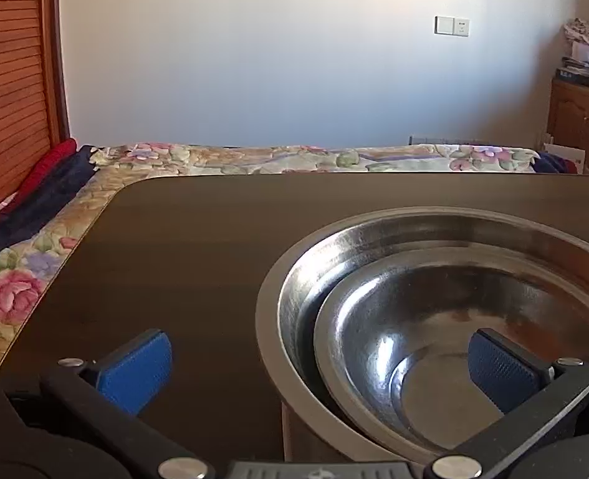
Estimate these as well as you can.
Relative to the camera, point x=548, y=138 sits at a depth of 7 feet.
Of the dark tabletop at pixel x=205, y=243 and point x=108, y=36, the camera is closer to the dark tabletop at pixel x=205, y=243.
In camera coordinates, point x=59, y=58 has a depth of 4 feet.
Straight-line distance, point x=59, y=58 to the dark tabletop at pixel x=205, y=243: 4 feet.
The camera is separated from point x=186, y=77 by 7 feet.
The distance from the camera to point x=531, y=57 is 6 feet.
